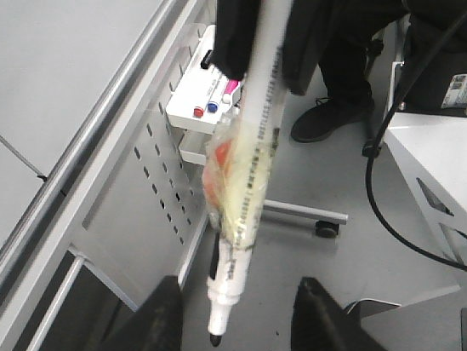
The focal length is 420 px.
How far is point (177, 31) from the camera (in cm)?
57.8
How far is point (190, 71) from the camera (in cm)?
66.3
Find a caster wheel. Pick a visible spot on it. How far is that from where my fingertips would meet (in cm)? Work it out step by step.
Where the fingertips would meet: at (237, 306), depth ≈ 11.6 cm
Caster wheel: at (326, 229), depth ≈ 118.4 cm
Forward = object depth - fingertip depth = 118.4 - 11.6 = 106.8 cm
Right of the fingertips ≈ 24.7 cm
Down from the fingertips ≈ 8.6 cm
Straight-line distance = √(forward² + right² + down²) = √(106.8² + 24.7² + 8.6²) = 110.0 cm
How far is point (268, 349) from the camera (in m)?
1.059
